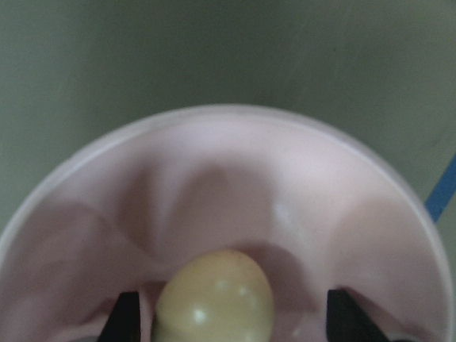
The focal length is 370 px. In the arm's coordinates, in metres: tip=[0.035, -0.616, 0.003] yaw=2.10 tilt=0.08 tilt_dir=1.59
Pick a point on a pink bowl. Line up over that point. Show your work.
Pink bowl: at (270, 183)
Spot straight below the gripper: (232, 304)
Gap right in the picture ≈ 0.011 m
Gap up in the picture ≈ 0.056 m
Picture right, in the arm's axes = (cos(yaw), sin(yaw)) = (cos(2.10), sin(2.10)) = (-0.505, 0.863)
Picture up, in the arm's axes = (-sin(yaw), cos(yaw)) = (-0.863, -0.505)
Move = gap right × picture right + gap up × picture up = 0.011 × (-0.505, 0.863) + 0.056 × (-0.863, -0.505) = (-0.054, -0.019) m
Goal = tip + move = (0.035, -0.616) + (-0.054, -0.019) = (-0.019, -0.635) m
Length of the move = √((-0.054)² + (-0.019)²) = 0.057 m
Lined up to begin with (within 0.02 m)? 0.057 ≥ 0.02, so no
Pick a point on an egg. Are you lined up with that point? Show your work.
Egg: at (215, 308)
Spot straight below the gripper: (232, 304)
Gap right in the picture ≈ -0.011 m
Gap up in the picture ≈ 0.020 m
Picture right, in the arm's axes = (cos(yaw), sin(yaw)) = (cos(2.10), sin(2.10)) = (-0.505, 0.863)
Picture up, in the arm's axes = (-sin(yaw), cos(yaw)) = (-0.863, -0.505)
Move = gap right × picture right + gap up × picture up = -0.011 × (-0.505, 0.863) + 0.020 × (-0.863, -0.505) = (-0.012, -0.020) m
Goal = tip + move = (0.035, -0.616) + (-0.012, -0.020) = (0.023, -0.636) m
Length of the move = √((-0.012)² + (-0.020)²) = 0.023 m
Lined up (within 0.02 m)? 0.023 ≥ 0.02, so no
